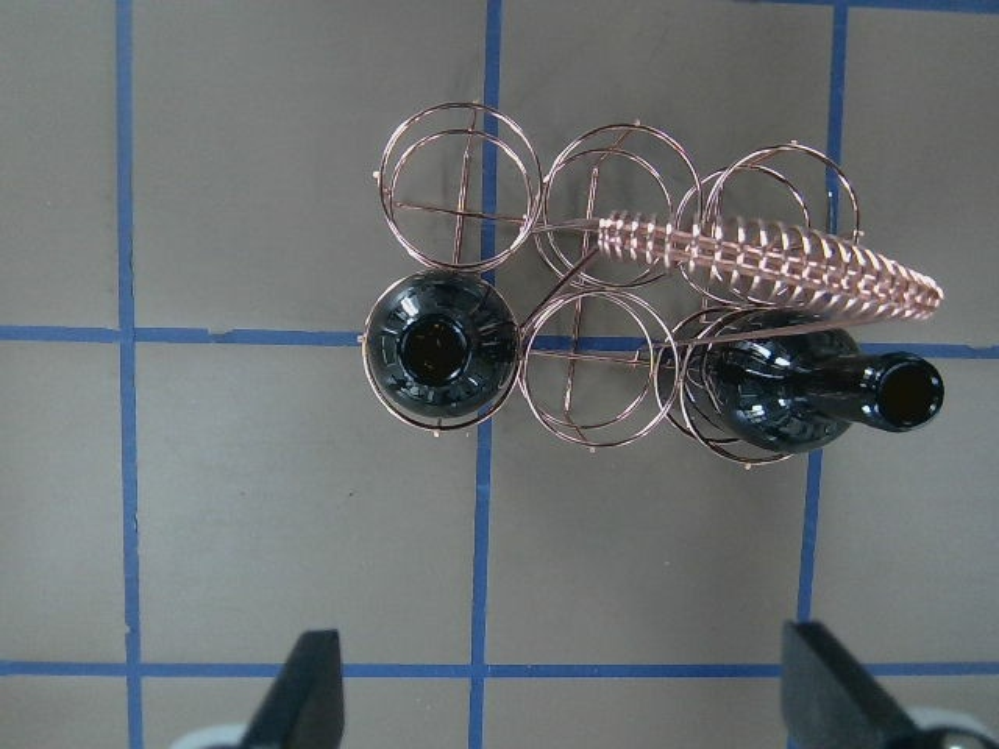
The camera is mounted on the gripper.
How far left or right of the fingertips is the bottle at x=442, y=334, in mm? left 33 millimetres
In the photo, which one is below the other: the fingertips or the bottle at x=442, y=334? the fingertips
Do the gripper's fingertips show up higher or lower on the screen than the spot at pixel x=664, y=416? lower
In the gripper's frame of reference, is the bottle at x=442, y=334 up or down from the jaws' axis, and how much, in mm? up 64 millimetres
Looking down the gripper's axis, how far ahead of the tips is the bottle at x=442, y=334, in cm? ~9.2 centimetres
